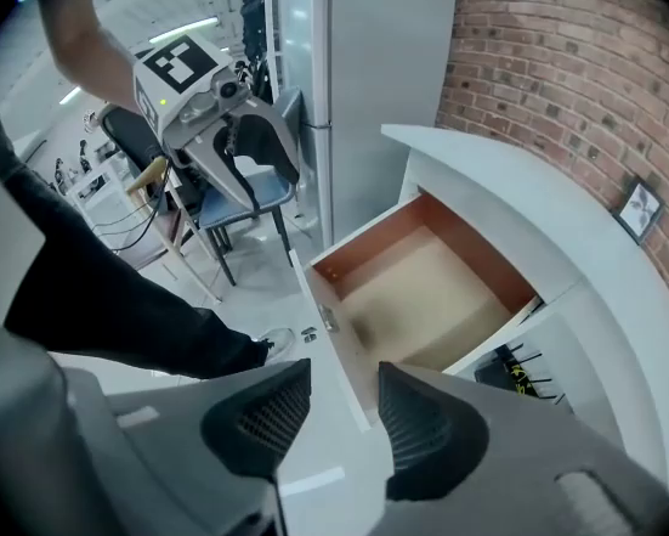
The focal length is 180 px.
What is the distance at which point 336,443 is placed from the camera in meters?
0.493

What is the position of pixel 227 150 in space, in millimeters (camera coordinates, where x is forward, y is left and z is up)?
(178, 125, 137)

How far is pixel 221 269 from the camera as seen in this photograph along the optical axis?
1.028 m

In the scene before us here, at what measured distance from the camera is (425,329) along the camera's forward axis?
1.020 feet

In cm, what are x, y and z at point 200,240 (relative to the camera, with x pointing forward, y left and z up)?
(94.6, 78.0, 16.6)

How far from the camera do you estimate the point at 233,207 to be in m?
0.680

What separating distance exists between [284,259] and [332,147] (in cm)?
65.7

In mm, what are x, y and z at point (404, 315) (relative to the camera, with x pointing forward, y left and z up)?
(341, -139, -94)

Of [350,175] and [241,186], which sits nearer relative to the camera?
[241,186]

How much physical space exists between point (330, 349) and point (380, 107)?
0.739 meters

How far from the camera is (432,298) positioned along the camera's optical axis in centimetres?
33.3

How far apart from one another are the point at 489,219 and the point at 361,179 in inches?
24.06

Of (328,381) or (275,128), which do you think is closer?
(275,128)

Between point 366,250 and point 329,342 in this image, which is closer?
point 329,342

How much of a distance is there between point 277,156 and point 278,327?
75.0cm

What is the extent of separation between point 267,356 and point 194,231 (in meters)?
0.786

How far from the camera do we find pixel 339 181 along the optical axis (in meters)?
0.682

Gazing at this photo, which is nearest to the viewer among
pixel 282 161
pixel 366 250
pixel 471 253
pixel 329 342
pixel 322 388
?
pixel 282 161

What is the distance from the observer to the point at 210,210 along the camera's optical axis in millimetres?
681

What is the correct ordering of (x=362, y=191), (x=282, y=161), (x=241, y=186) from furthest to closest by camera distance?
(x=362, y=191) → (x=282, y=161) → (x=241, y=186)

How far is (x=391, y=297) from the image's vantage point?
0.370 m

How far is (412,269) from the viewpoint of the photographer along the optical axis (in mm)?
379

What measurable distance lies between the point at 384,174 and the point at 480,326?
0.695m
